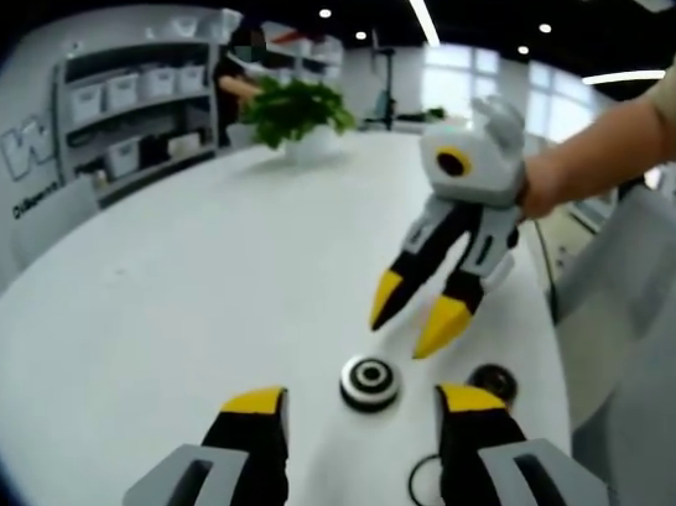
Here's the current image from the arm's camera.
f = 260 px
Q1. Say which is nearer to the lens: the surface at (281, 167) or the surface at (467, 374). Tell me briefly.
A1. The surface at (467, 374) is nearer the lens.

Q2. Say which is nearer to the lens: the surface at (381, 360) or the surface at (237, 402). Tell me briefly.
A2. The surface at (237, 402) is nearer the lens.

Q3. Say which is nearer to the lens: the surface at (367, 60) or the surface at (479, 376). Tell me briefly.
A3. The surface at (479, 376) is nearer the lens.

